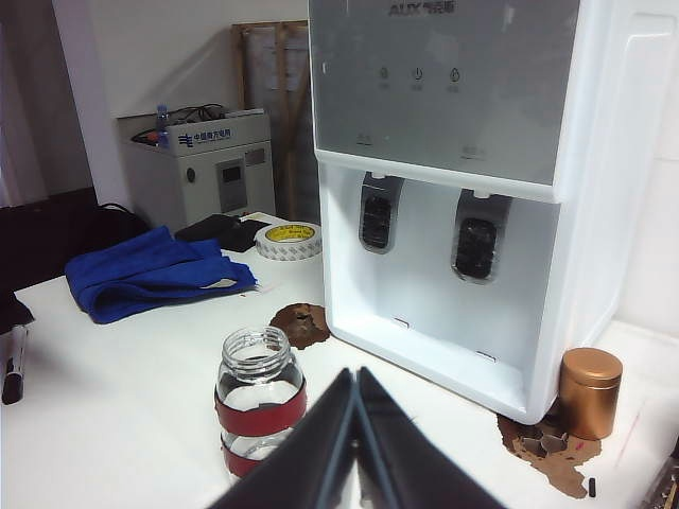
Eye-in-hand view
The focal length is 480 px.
The straight-line distance between the bottle seen at (x=257, y=398) and the blue cloth seen at (x=150, y=274) is 37.7 centimetres.
From where the picture was taken, the bottle seen at (x=257, y=398) is about 30.9 centimetres away.
Point (x=653, y=204) and point (x=429, y=90) sit about 30.6 centimetres from each other.
The blue cloth seen at (x=150, y=274) is at a depth of 62.5 centimetres.
In the real scene, point (x=250, y=98) and point (x=576, y=130) are separated by 208.1 centimetres, point to point.
Relative to the camera, point (x=576, y=130) sits at a depth of 30.2 centimetres.
From the viewpoint, point (x=653, y=204) is farther than point (x=429, y=90) by approximately 15.1 centimetres.
